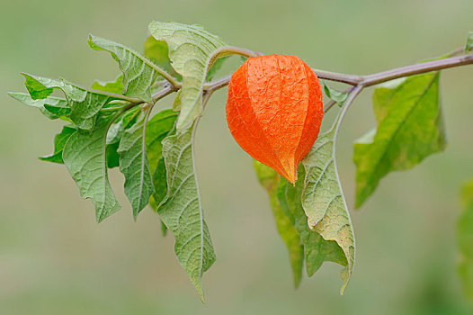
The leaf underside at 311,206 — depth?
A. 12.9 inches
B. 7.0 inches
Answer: A.
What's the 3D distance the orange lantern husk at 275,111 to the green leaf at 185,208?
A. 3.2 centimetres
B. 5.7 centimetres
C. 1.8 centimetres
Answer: B.
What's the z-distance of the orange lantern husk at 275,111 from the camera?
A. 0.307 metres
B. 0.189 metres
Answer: A.
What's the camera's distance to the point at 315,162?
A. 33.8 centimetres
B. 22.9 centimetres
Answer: A.
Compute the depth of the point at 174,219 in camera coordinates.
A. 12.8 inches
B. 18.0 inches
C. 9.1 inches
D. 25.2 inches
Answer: A.
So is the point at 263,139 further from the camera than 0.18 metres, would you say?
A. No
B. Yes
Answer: B.
